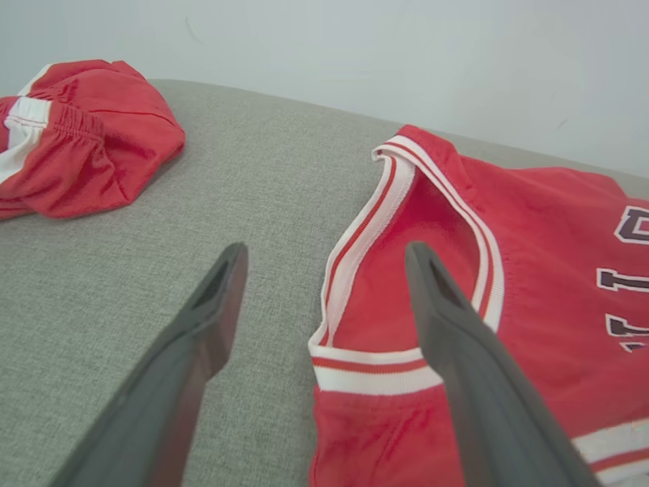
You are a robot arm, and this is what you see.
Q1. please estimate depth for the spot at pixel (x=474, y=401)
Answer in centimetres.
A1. 7.0cm.

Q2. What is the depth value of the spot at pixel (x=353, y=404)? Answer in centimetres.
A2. 15.7cm.

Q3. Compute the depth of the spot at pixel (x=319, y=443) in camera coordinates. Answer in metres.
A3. 0.153m.

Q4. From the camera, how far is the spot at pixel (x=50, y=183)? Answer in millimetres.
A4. 219mm.

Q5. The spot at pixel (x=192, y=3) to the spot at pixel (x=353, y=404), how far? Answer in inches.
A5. 24.9in.

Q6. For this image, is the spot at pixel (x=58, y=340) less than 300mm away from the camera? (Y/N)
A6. Y.

